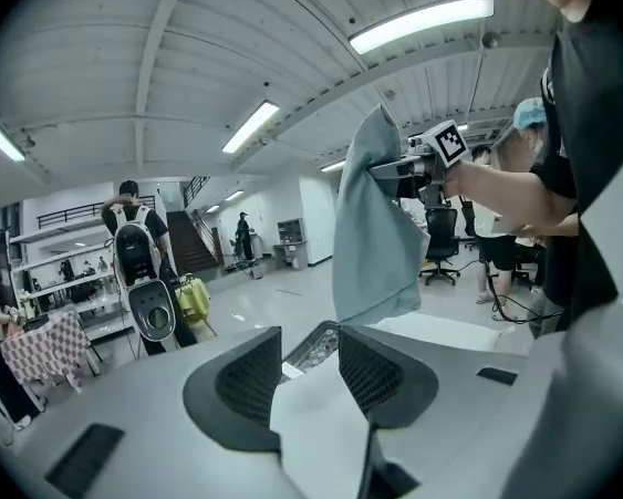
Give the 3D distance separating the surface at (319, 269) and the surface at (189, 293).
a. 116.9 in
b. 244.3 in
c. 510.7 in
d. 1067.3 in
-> a
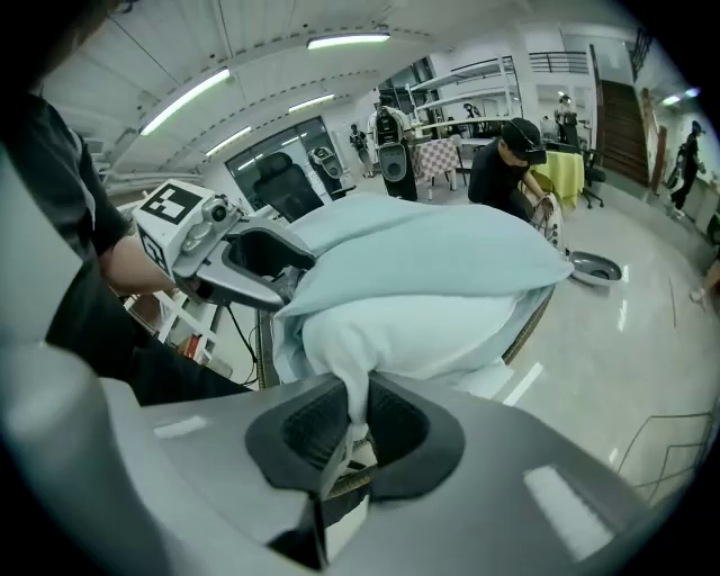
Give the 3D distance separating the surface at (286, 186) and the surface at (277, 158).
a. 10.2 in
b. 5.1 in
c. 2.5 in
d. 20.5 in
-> a
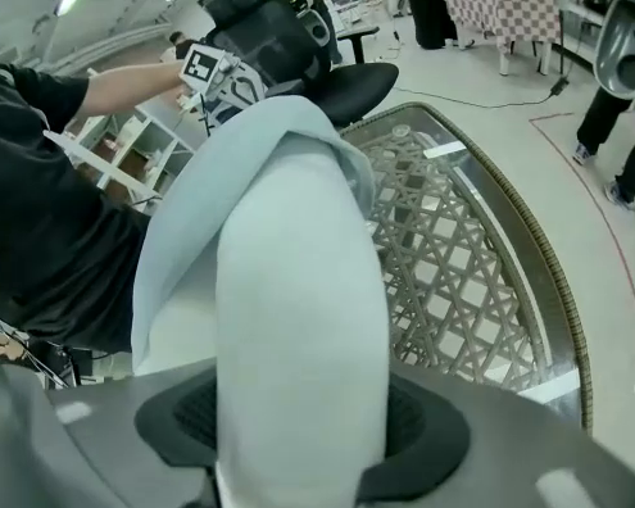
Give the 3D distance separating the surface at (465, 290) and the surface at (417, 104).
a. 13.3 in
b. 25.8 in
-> a
